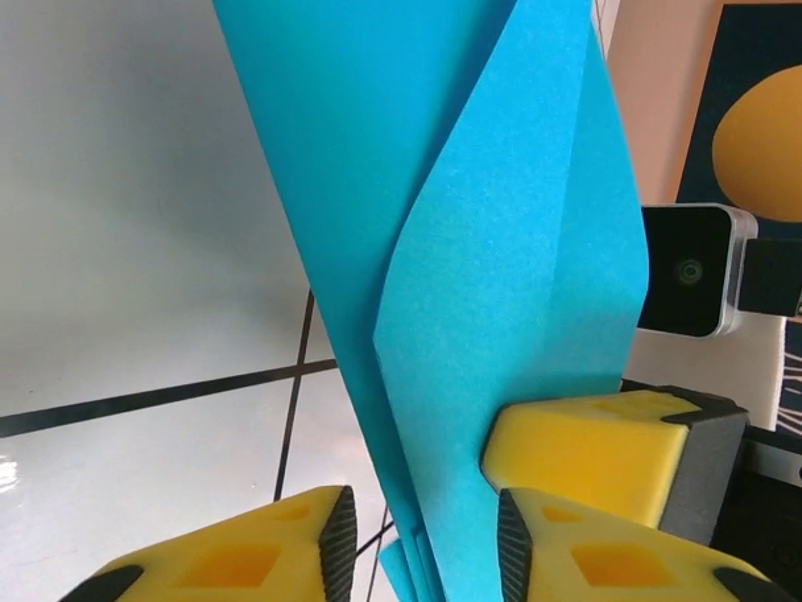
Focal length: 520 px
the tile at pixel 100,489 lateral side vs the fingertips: Left
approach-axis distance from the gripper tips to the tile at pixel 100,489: 0.014 meters
